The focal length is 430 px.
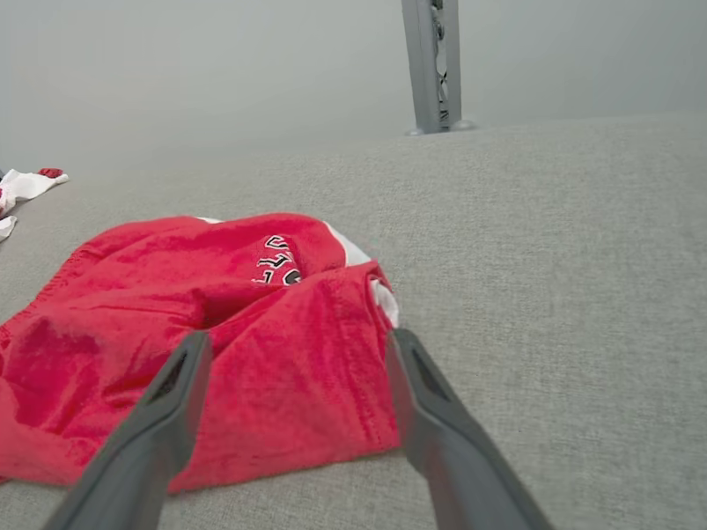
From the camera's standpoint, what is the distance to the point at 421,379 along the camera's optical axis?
0.092 m

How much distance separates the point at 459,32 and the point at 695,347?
522mm

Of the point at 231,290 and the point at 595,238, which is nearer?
the point at 231,290

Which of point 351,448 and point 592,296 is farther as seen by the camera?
point 592,296

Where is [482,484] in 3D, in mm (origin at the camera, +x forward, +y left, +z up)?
(67, -20, -34)

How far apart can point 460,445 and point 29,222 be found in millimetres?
523

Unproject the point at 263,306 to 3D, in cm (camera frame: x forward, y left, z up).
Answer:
(18.1, 3.8, -1.8)

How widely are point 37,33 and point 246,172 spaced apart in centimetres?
58.8

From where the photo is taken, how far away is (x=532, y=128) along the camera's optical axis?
1.204 ft

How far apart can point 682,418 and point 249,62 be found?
0.665m

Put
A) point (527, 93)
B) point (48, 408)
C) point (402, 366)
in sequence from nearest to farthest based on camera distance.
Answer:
point (402, 366) < point (48, 408) < point (527, 93)

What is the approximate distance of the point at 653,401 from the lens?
17.2 cm

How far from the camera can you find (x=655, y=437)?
162 mm

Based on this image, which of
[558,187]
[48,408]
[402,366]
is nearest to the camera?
[402,366]

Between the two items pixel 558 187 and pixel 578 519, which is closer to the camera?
pixel 578 519

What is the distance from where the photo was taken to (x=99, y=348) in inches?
7.01

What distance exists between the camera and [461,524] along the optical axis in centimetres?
6.4

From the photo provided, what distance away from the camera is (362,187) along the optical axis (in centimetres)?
33.1

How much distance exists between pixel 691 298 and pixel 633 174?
0.349 ft

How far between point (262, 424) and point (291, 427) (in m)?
0.012

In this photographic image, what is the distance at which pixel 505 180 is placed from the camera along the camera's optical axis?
0.304 m

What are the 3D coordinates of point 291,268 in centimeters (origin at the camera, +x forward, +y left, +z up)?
(21.1, 3.0, -0.2)

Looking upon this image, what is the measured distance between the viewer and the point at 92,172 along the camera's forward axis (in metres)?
0.859
